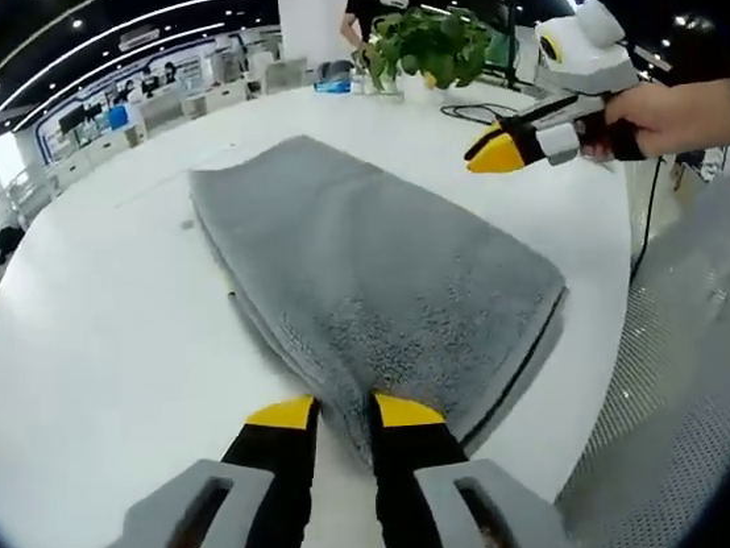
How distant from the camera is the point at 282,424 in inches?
3.29

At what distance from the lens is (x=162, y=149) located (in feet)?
1.714

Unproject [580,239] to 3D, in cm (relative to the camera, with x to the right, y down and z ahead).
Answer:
(22.6, -3.5, 22.6)

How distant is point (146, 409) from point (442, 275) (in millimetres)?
210

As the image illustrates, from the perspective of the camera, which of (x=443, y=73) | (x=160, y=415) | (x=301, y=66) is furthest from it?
(x=301, y=66)

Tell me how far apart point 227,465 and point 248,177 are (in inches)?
11.33

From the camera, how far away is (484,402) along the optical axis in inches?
4.73

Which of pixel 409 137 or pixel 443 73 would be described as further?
pixel 443 73

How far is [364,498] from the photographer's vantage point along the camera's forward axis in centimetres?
9.7

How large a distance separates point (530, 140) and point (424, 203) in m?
0.110

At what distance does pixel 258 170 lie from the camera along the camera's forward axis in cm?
28.8

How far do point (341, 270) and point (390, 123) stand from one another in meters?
0.414

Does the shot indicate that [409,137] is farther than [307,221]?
Yes

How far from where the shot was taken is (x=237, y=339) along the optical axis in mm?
159

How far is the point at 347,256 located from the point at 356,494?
14.5 cm

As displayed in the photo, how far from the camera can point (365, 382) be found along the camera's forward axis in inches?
4.97

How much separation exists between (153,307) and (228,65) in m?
3.576

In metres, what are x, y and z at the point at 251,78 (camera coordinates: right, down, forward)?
(-1.145, -1.997, 2.158)

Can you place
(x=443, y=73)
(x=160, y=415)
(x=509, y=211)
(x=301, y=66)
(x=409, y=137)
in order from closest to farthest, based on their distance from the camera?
(x=160, y=415) → (x=509, y=211) → (x=409, y=137) → (x=443, y=73) → (x=301, y=66)

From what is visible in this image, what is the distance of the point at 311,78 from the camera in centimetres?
233.8

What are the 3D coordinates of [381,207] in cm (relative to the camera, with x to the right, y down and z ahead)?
(1.4, -5.6, 23.3)

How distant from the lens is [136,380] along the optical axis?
0.131 m

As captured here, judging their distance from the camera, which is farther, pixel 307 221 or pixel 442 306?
pixel 307 221
